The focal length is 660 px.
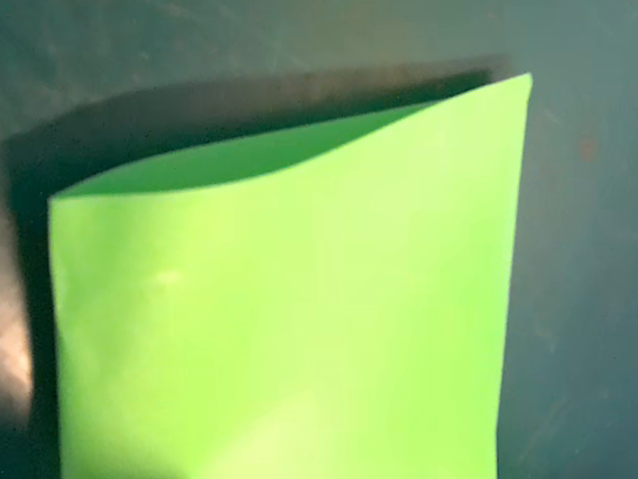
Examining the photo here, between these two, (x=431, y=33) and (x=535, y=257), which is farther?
(x=535, y=257)

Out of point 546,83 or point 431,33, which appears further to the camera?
point 546,83

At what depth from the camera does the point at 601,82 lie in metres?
0.154

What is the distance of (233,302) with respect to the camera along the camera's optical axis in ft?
0.295

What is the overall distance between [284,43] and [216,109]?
0.045 ft

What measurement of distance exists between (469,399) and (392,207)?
0.052 metres

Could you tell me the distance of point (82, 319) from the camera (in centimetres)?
7.7

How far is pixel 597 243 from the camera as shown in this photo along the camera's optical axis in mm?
172

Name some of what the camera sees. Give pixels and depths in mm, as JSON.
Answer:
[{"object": "little", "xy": [286, 315], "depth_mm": 99}]

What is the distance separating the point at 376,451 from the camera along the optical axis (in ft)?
0.414

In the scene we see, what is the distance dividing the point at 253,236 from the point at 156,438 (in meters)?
0.028

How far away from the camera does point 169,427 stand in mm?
89

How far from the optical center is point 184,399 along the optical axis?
0.090m

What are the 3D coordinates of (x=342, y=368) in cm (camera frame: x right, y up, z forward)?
(0.2, -1.9, 11.2)

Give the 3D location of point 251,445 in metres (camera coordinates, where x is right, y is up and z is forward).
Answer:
(-0.011, -0.028, 0.102)

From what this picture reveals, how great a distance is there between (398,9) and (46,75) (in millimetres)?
58

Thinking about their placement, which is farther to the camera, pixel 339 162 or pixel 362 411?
pixel 362 411

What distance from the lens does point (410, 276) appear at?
0.118m
